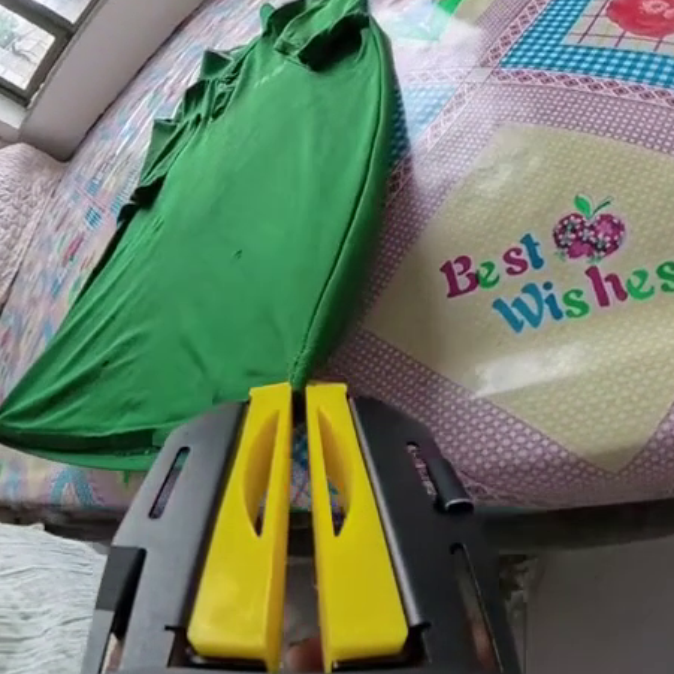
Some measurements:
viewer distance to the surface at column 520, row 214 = 26.7 centimetres
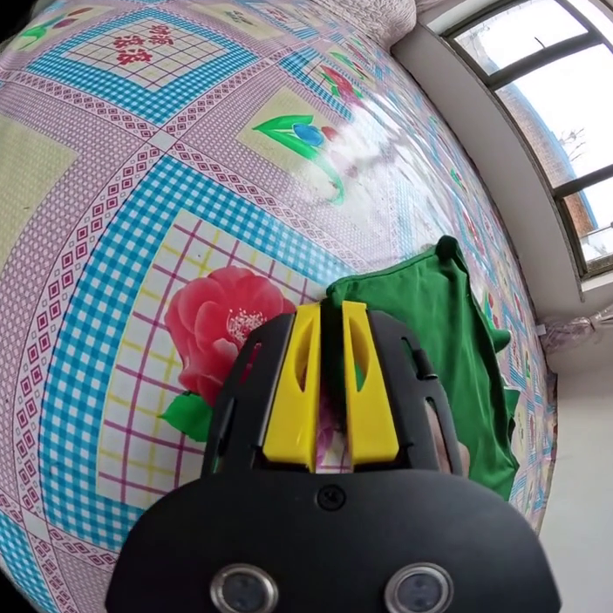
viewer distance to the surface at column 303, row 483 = 4.7 centimetres
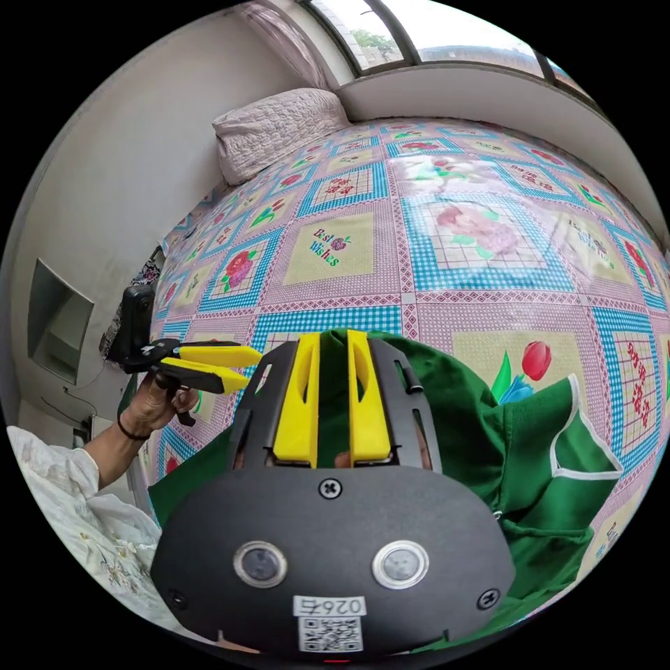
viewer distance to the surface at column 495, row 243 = 22.6 centimetres
